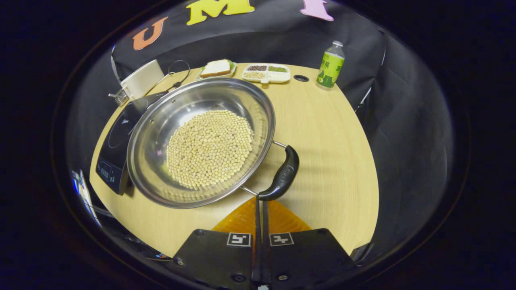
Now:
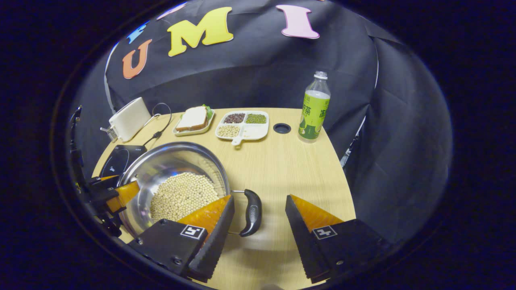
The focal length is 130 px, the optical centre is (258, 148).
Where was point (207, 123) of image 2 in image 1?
[231, 71]
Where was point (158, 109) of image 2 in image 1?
[175, 66]
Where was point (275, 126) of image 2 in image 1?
[295, 76]
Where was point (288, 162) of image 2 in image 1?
[311, 100]
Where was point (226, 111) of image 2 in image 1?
[247, 64]
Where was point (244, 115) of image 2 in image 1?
[266, 66]
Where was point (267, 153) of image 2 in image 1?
[292, 93]
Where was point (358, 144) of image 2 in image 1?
[362, 111]
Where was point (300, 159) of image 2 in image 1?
[320, 100]
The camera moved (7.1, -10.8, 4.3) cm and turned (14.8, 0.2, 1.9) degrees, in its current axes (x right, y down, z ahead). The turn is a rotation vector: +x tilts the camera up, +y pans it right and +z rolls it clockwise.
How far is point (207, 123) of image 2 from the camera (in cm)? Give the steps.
Same point in image 1: (231, 71)
Lens distortion: too large to triangulate
Depth ≈ 42.9 cm
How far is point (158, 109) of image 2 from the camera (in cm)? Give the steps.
Same point in image 1: (175, 66)
Lens distortion: too large to triangulate
Depth ≈ 54.6 cm
